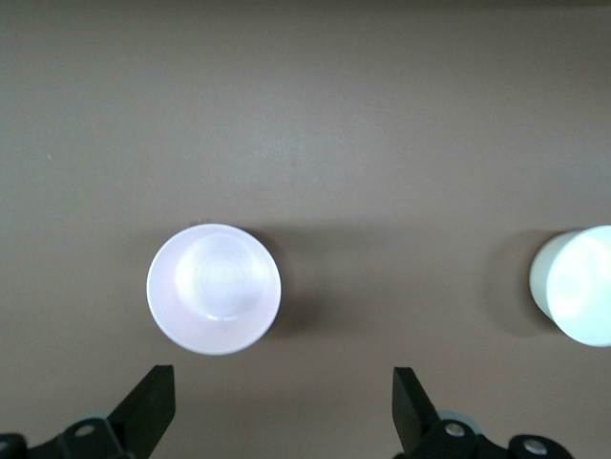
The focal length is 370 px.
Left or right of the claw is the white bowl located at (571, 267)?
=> Right.
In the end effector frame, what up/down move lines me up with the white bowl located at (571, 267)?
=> Up by 0.7 cm.
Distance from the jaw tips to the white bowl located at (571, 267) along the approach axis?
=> Approximately 22.6 cm.
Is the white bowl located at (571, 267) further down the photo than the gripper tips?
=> No.
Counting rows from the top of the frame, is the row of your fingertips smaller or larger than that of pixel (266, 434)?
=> Smaller.
